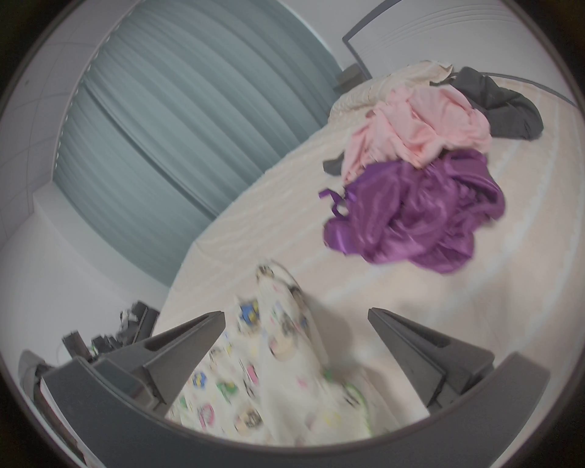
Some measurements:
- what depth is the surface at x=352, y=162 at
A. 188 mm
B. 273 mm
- B.
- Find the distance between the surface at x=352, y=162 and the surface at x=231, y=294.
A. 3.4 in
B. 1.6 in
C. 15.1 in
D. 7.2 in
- C.
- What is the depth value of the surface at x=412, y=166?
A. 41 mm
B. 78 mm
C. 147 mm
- C.
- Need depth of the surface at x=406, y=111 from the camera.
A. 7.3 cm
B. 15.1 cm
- B.
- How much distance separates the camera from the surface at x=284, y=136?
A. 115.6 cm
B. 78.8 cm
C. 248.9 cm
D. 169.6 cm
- A.
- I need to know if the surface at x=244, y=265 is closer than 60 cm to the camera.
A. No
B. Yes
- B.
